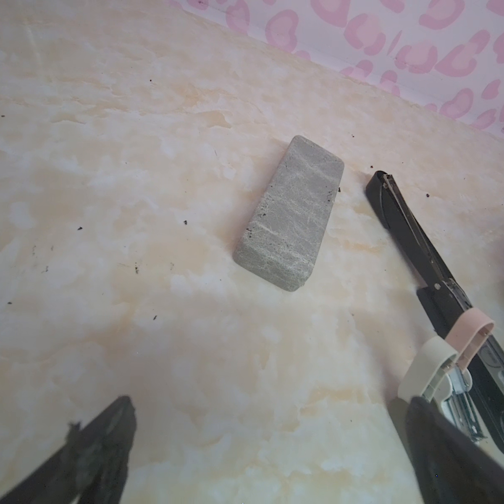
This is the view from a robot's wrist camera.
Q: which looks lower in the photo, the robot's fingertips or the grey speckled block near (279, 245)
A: the robot's fingertips
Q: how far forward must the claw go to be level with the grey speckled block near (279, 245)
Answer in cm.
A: about 14.8 cm
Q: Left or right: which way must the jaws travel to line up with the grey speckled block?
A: right
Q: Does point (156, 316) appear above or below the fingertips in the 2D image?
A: above
